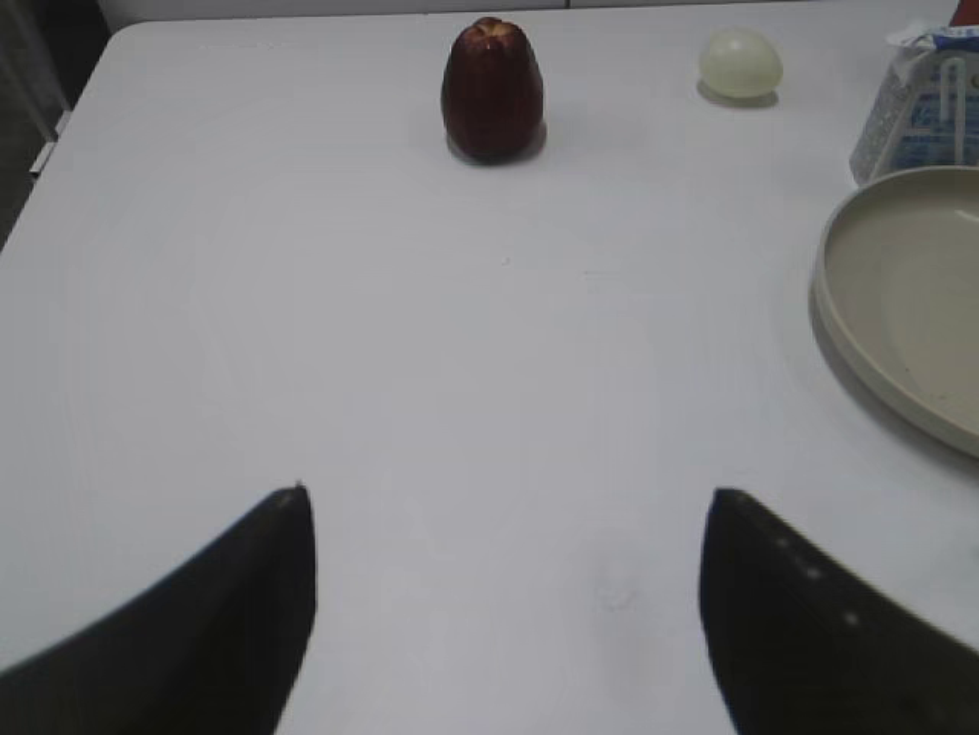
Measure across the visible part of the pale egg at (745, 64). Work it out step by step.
Actual span ~ 5.7 cm
Opposite edges: (699, 64), (782, 64)
Span in the image = 782 - 699 = 83 px
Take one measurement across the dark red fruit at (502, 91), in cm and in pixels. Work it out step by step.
Actual span ~ 6.7 cm
Opposite edges: (441, 91), (543, 91)
Span in the image = 543 - 441 = 102 px
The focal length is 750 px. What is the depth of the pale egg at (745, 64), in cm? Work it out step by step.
Distance = focal length * actual span / span in the image = 750 * 5.7 / 83 = 51.5 cm
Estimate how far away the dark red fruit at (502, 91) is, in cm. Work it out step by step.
Distance = focal length * actual span / span in the image = 750 * 6.7 / 102 = 49.3 cm
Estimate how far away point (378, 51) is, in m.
0.605
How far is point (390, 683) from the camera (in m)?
0.304
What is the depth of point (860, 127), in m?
0.547
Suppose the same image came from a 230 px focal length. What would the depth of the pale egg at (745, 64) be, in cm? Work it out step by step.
Distance = focal length * actual span / span in the image = 230 * 5.7 / 83 = 15.8 cm
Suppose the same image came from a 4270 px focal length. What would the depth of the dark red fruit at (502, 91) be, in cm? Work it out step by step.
Distance = focal length * actual span / span in the image = 4270 * 6.7 / 102 = 280.5 cm
